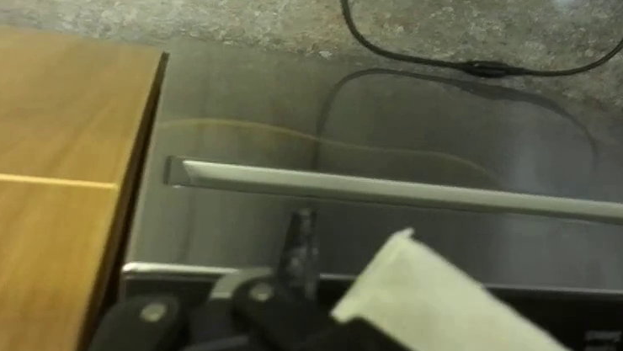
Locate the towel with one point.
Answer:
[445,306]

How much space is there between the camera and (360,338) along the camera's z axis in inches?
3.75

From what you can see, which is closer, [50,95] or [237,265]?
[237,265]

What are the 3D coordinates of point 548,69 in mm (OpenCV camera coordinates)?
(410, -184, 1034)

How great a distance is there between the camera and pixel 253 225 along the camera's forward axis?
22.8 centimetres

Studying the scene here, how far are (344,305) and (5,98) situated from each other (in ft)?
1.168

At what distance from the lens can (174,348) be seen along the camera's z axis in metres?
0.105

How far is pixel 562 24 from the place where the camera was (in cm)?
101.3

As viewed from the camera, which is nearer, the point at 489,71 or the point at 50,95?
the point at 50,95

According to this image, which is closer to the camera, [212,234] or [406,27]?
[212,234]

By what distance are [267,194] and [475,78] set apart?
809 mm

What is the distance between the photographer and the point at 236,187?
26.0 centimetres

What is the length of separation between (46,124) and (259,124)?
4.90 inches

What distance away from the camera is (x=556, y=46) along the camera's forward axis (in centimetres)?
102.4

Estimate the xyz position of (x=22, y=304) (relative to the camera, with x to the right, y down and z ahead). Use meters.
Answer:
(-0.087, 0.039, 0.196)

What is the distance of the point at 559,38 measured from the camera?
1.020 meters

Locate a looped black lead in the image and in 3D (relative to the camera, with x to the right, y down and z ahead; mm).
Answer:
[487,68], at (291, -177, 996)

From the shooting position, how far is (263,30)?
93.1cm

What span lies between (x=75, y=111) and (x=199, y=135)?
0.422ft
